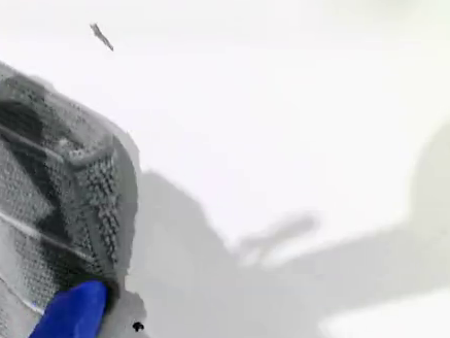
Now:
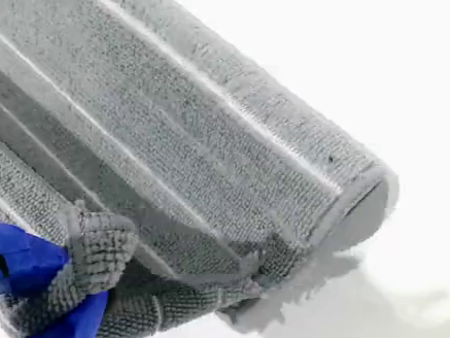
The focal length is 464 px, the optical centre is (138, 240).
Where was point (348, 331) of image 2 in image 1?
out of view
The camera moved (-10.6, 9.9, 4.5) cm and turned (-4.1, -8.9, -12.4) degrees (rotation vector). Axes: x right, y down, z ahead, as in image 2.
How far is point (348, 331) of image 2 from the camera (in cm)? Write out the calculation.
In image 1: out of view, so can't triangulate
Depth by eye ~ 17.6 cm
